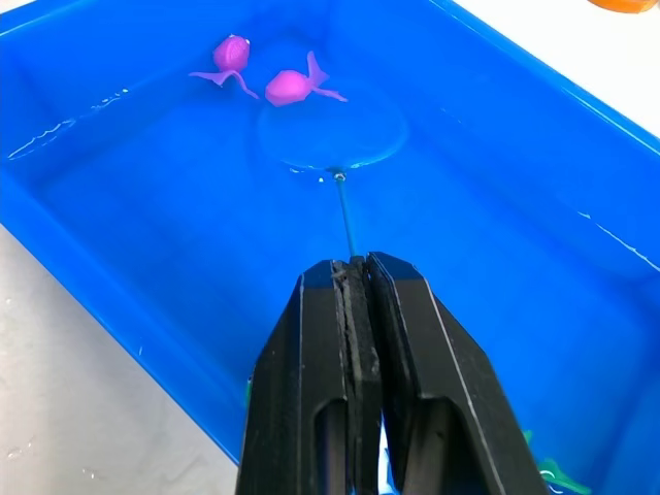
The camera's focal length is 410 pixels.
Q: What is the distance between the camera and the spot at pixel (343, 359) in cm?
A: 6.1
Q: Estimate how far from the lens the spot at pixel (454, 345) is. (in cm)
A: 6.2
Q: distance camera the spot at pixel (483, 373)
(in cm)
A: 6.0
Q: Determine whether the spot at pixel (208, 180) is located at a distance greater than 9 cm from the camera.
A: Yes.
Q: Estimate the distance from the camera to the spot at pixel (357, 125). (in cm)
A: 21.4
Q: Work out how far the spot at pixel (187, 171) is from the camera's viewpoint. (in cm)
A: 19.2
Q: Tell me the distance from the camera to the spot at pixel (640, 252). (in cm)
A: 20.0
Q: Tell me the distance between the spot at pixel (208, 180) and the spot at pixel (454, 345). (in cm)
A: 15.7
